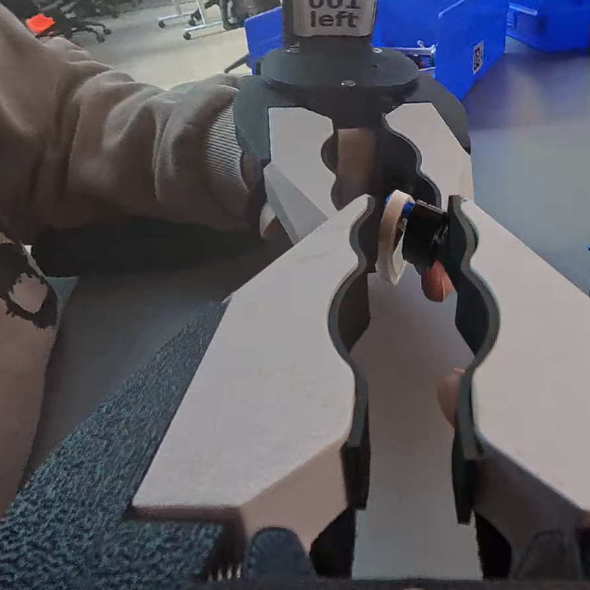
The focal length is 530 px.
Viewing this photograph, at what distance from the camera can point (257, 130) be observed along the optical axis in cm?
20.7

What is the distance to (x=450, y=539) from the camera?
190mm

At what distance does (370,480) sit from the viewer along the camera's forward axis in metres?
0.217

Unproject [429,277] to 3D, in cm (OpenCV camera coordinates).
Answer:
(5.1, -0.7, 19.3)

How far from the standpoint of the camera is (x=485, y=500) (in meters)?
0.074

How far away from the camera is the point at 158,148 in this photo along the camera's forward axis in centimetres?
34.1

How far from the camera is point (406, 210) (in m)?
0.132

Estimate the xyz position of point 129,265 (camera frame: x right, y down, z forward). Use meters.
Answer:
(-0.103, -0.023, 0.391)

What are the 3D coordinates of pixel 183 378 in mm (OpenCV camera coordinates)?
(-15, 12, 87)

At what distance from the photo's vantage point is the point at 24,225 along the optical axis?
399 millimetres

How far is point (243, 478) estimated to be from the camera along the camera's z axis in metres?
0.072

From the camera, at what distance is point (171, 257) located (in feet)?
1.257
